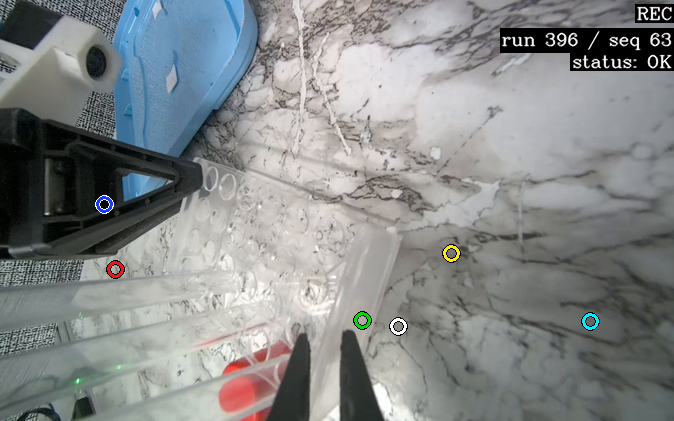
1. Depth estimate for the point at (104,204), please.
5.8 in
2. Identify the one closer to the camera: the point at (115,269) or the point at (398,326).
the point at (398,326)
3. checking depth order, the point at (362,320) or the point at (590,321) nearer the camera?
the point at (590,321)
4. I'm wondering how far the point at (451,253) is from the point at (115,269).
15.3 in
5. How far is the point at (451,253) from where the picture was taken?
4.2 in
